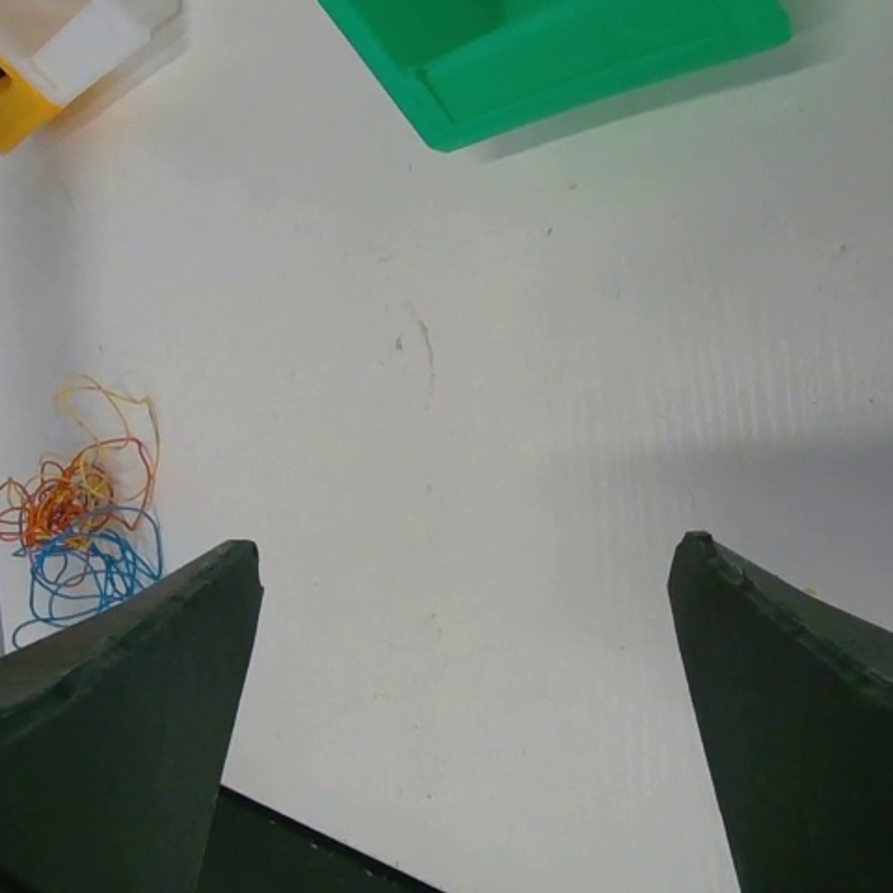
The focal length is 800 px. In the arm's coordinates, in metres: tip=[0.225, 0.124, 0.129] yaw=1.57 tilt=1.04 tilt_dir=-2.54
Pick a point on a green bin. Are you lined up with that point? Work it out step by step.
Green bin: at (484, 66)
Spot straight below the gripper: (737, 475)
Gap right in the picture ≈ -0.061 m
Gap up in the picture ≈ 0.120 m
Picture right, in the arm's axes = (cos(yaw), sin(yaw)) = (cos(1.57), sin(1.57)) = (0.001, 1.000)
Picture up, in the arm's axes = (-sin(yaw), cos(yaw)) = (-1.000, 0.001)
Move = gap right × picture right + gap up × picture up = -0.061 × (0.001, 1.000) + 0.120 × (-1.000, 0.001) = (-0.120, -0.061) m
Target = tip + move = (0.225, 0.124) + (-0.120, -0.061) = (0.105, 0.063) m
Length of the move = √((-0.120)² + (-0.061)²) = 0.135 m
Lined up (within 0.02 m)? 0.135 ≥ 0.02, so no
